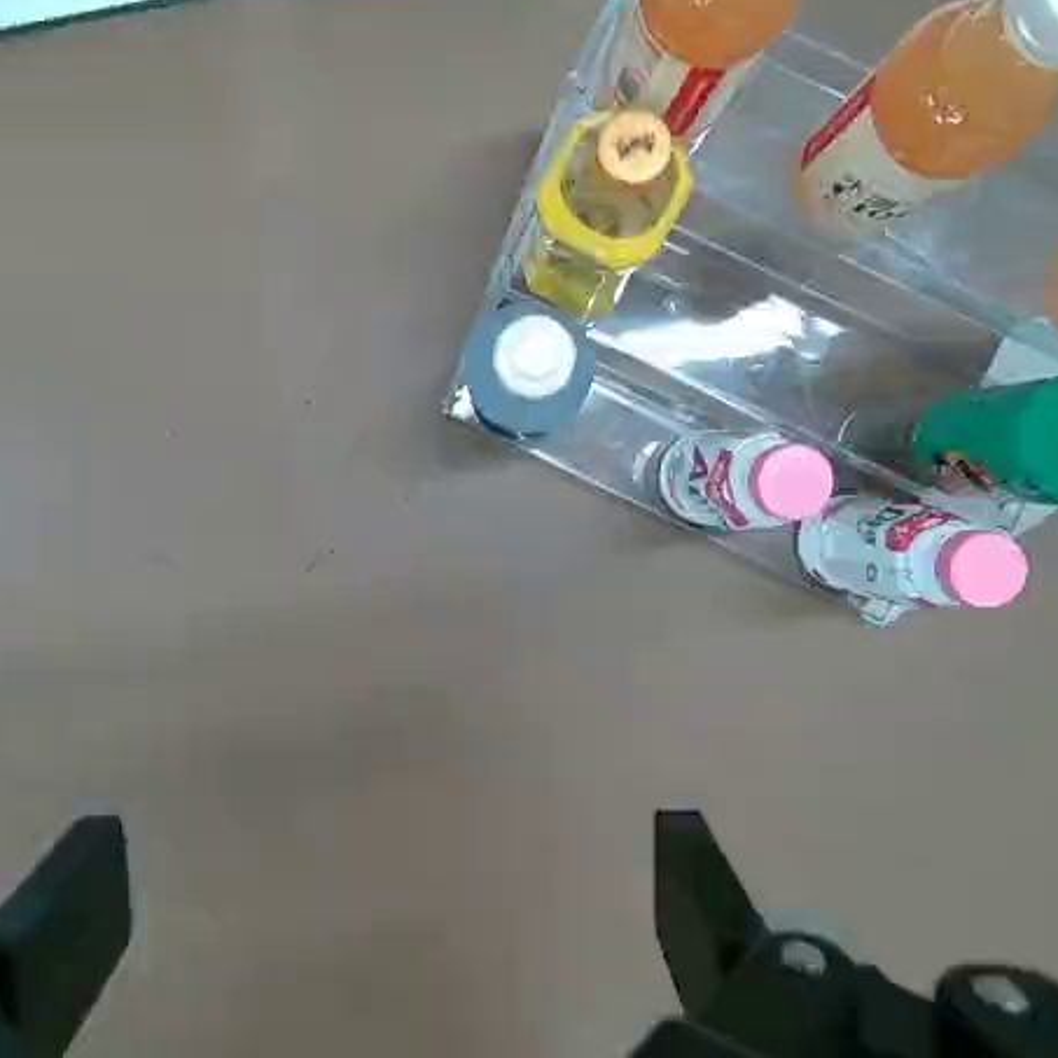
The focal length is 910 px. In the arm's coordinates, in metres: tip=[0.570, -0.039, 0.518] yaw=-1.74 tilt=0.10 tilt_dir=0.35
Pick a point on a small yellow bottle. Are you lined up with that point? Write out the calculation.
Small yellow bottle: pixel (615, 192)
Going straight down, the gripper lands at: (476, 557)
Gap right in the image ≈ 0.063 m
Gap up in the image ≈ 0.171 m
Image right, in the arm's axes = (cos(yaw), sin(yaw)) = (cos(-1.74), sin(-1.74)) = (-0.168, -0.986)
Image up, in the arm's axes = (-sin(yaw), cos(yaw)) = (0.986, -0.168)
Move = gap right × image right + gap up × image up = 0.063 × (-0.168, -0.986) + 0.171 × (0.986, -0.168) = (0.158, -0.091) m
Target = tip + move = (0.570, -0.039) + (0.158, -0.091) = (0.728, -0.130) m
Length of the move = √(0.158² + (-0.091)²) = 0.182 m
Lined up (within 0.02 m)? 0.182 ≥ 0.02, so no
